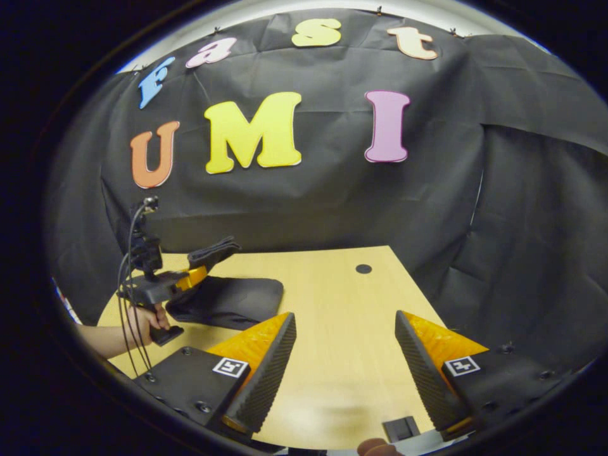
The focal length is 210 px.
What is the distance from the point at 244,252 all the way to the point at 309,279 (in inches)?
13.01

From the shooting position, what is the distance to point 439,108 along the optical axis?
52.3 cm

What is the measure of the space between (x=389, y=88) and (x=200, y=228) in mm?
935

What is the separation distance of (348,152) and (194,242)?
0.718 m

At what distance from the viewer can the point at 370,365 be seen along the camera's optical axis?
301mm

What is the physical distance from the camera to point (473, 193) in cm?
63.2

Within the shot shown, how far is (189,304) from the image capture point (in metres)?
0.484

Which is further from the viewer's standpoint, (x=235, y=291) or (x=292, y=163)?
(x=292, y=163)

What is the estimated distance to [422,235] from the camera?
0.748 meters

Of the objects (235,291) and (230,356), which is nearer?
(230,356)

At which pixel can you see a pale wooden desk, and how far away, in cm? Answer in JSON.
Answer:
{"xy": [331, 298], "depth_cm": 52.3}

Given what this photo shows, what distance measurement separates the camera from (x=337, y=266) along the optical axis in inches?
26.61

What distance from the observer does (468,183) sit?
2.045ft

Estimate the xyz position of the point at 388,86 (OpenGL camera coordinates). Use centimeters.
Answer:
(26.4, 58.8, -51.2)

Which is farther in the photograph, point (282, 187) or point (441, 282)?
point (441, 282)

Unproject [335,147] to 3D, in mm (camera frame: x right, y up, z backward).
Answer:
(94, 299, -614)

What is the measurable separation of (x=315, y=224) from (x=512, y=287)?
91.7cm

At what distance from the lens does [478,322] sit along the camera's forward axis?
0.637 metres
